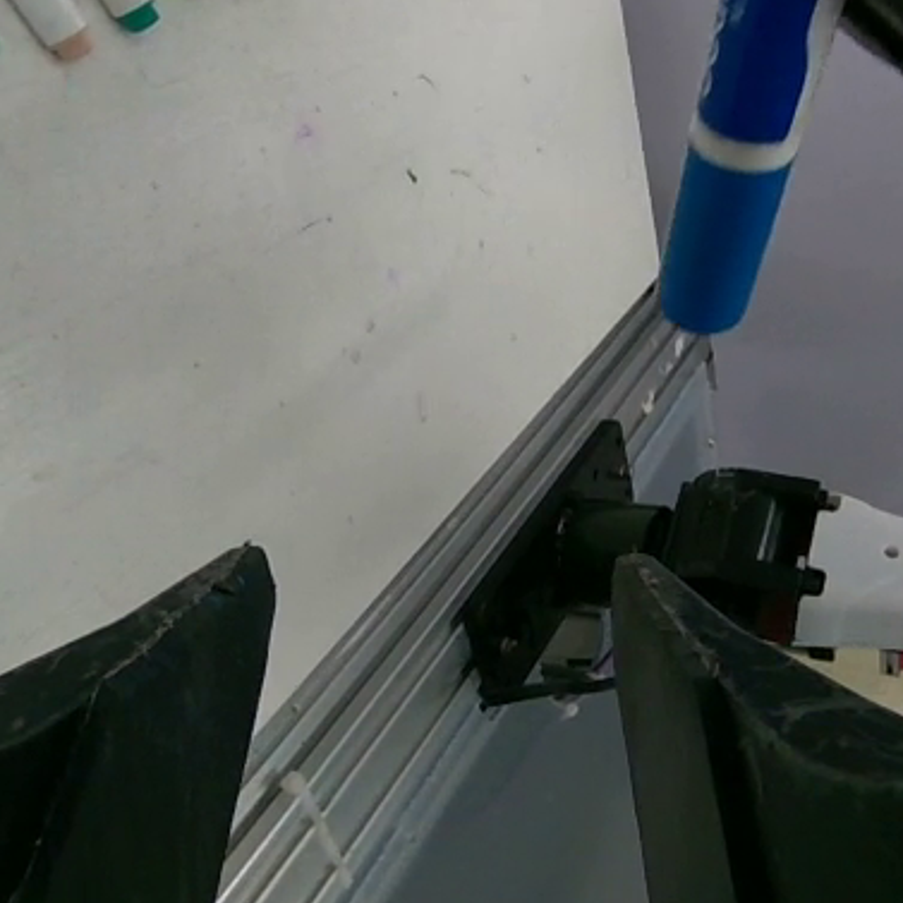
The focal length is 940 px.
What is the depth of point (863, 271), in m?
0.678
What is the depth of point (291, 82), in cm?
34.8
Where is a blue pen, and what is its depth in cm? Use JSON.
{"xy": [779, 13], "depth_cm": 10.8}
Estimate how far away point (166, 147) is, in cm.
30.0
